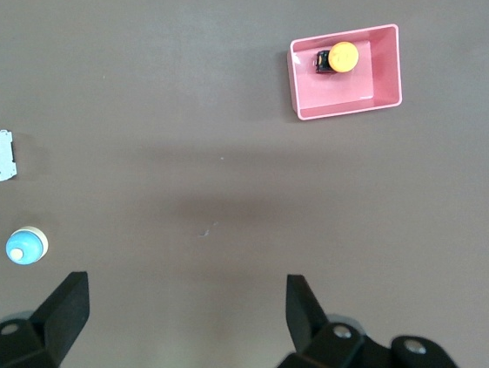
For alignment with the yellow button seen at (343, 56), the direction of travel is right.
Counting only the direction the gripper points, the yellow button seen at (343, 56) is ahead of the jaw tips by 299 millimeters.
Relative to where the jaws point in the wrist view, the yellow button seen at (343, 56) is 163 millimeters up.
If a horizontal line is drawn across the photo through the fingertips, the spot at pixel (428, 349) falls below it.
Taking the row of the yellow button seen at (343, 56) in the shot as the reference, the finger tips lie below it.
